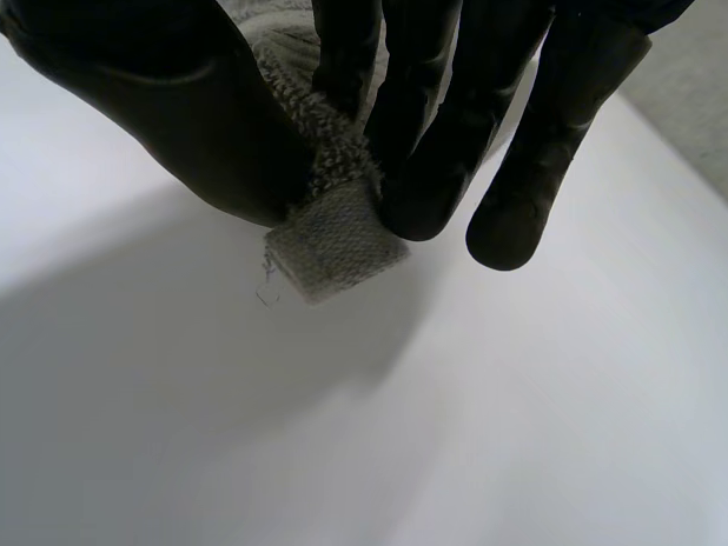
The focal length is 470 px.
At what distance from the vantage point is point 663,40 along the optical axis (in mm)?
517

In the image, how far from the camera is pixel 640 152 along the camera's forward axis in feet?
1.54

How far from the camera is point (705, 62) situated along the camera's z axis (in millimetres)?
506

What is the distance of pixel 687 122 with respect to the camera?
53.8 centimetres

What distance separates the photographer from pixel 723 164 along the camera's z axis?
1.758 feet

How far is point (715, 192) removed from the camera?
1.808 feet

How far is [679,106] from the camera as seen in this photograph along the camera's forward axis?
0.54 metres

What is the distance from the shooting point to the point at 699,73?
51.2 cm
